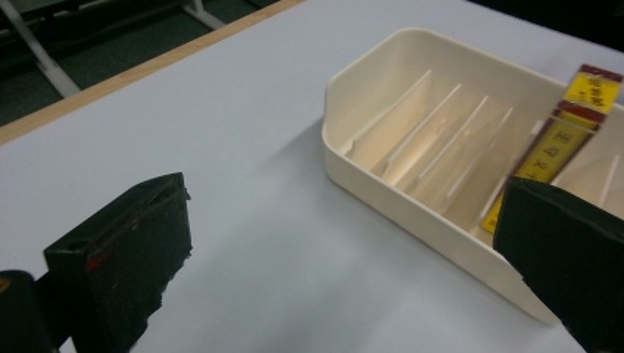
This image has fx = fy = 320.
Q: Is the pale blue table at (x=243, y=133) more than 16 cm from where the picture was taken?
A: Yes.
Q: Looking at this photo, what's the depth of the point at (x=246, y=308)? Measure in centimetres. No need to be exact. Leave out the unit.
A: 23
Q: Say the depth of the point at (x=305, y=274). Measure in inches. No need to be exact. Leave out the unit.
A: 10
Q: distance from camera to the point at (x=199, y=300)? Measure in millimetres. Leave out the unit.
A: 231
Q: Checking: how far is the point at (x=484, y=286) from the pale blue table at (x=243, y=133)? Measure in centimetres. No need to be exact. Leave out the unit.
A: 26
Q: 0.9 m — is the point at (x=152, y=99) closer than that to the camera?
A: Yes.
